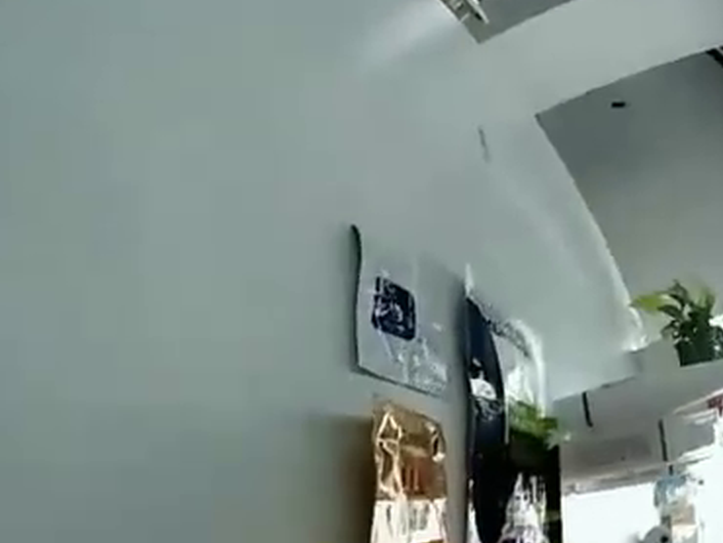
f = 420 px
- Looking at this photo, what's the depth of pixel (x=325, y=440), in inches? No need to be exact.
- 5 in.
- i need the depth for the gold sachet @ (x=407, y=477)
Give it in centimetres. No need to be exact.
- 12 cm.
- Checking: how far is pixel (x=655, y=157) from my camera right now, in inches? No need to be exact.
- 93 in.
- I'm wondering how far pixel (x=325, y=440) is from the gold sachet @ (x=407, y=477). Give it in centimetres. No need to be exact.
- 3 cm.
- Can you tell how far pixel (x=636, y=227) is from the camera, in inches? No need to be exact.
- 91 in.
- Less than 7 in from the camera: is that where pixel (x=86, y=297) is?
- Yes.
